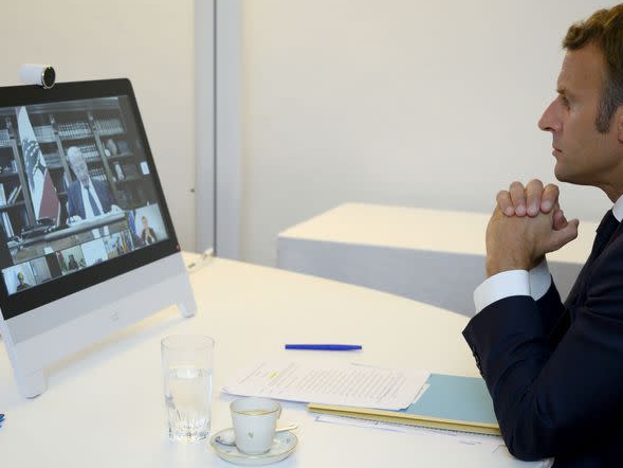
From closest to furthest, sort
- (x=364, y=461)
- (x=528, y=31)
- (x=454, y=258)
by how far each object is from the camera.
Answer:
(x=364, y=461), (x=454, y=258), (x=528, y=31)

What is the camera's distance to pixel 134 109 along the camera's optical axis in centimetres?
163

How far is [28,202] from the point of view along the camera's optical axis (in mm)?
1356

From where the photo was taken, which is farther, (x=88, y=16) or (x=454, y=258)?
(x=88, y=16)

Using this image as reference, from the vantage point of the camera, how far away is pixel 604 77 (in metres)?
1.35

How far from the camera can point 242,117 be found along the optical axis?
3.89 meters

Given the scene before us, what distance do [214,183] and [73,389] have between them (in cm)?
257

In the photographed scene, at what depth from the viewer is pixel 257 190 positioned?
155 inches

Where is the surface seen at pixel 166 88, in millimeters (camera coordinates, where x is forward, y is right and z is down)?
(3789, -620, -623)

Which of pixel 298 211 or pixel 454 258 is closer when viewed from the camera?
pixel 454 258

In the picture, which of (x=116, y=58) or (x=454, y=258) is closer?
(x=454, y=258)

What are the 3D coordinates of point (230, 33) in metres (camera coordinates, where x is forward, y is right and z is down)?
(3.73, -0.34, -0.85)

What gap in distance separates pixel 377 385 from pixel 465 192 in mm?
2236

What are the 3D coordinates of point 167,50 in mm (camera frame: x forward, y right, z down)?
(3761, -610, -780)

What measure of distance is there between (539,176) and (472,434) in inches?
92.1

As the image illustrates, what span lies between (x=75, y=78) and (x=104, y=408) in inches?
100

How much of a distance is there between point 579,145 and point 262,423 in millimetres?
682

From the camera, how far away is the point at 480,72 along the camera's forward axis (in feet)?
11.1

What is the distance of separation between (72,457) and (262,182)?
283 cm

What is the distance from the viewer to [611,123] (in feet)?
4.38

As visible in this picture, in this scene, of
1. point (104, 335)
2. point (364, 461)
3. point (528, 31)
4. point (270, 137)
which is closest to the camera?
point (364, 461)

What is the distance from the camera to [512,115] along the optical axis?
3.35 metres

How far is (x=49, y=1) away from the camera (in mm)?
3472
